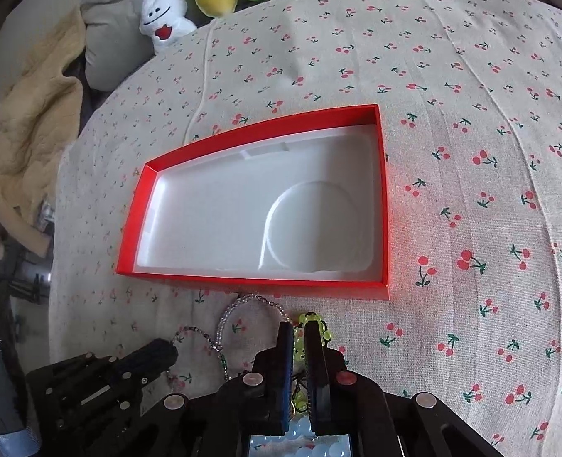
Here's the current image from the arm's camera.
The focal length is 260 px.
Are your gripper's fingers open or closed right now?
Nearly closed, with a narrow gap

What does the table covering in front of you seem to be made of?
It seems to be made of printed fabric.

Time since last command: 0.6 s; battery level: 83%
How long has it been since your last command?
0.6 s

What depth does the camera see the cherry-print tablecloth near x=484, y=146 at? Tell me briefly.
Estimated at 0.129 meters.

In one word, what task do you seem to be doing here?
Tidying

